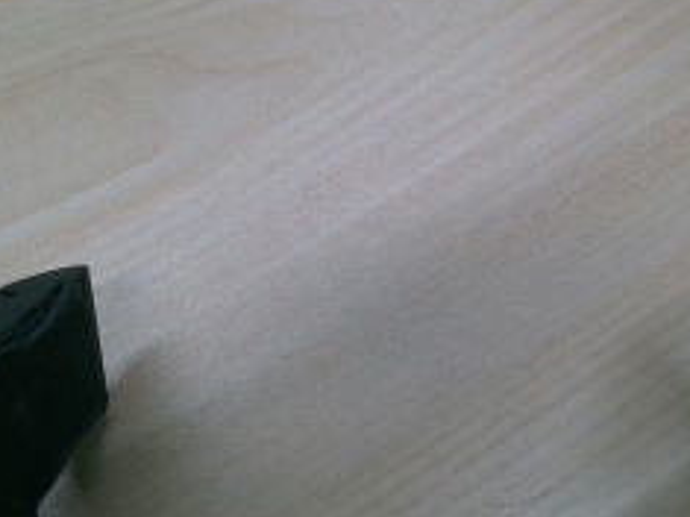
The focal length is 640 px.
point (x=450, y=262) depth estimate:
10.9 centimeters
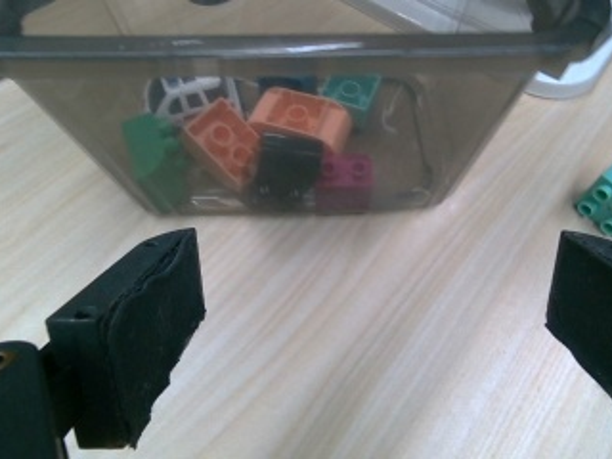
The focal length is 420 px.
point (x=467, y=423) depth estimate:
19.1 centimeters
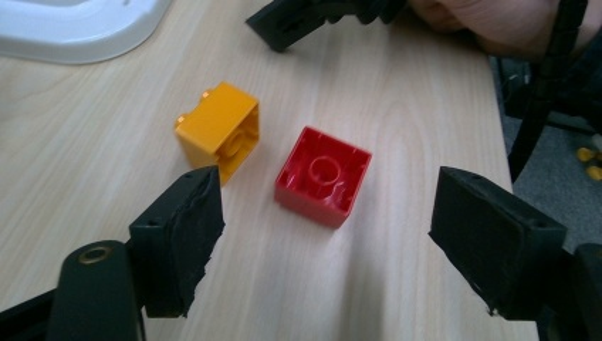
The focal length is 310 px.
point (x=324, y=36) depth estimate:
19.8 centimeters
